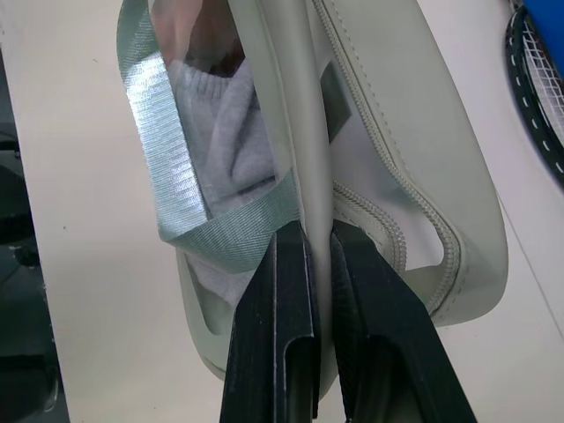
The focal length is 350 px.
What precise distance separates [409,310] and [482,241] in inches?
1.69

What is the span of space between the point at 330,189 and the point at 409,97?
0.129ft

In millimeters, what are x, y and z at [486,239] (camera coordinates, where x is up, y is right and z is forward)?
(-7, 56, 92)

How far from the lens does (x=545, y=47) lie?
339 mm

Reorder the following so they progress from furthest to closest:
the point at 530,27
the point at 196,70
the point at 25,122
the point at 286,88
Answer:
the point at 530,27 > the point at 25,122 > the point at 196,70 > the point at 286,88

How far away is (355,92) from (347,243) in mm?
46

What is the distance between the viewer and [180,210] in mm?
141

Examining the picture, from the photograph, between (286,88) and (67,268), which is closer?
(286,88)

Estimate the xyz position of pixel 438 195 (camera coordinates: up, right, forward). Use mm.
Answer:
(4, 43, 92)

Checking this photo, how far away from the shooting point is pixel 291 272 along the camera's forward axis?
69mm

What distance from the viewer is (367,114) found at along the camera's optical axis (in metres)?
0.094

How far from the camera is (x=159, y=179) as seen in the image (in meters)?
0.146

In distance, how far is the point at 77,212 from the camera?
21.5 centimetres

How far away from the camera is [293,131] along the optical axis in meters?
0.087

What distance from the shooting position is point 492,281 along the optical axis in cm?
9.2

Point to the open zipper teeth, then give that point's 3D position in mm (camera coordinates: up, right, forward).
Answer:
(387, 222), at (-3, 30, 94)

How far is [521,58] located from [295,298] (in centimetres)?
41.1

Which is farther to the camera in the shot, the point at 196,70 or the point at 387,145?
the point at 196,70
